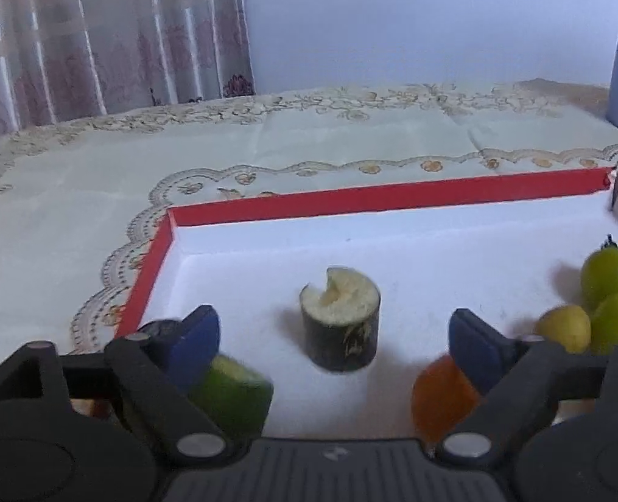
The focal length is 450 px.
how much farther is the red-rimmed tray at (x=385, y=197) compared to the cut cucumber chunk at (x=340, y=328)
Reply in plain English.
By about 90 mm.
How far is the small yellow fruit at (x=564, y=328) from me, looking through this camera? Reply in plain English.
I'd say 175 mm.
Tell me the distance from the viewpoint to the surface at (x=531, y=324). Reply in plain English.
211 mm.
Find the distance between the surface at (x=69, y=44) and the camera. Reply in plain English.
It's roughly 756 mm from the lens.
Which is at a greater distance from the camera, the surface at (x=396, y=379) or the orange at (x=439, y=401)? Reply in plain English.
The surface at (x=396, y=379), by depth.
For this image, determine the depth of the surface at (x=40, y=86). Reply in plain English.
Estimated at 764 mm.
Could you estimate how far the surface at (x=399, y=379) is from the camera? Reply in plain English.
The camera is 194 mm from the surface at (x=399, y=379).
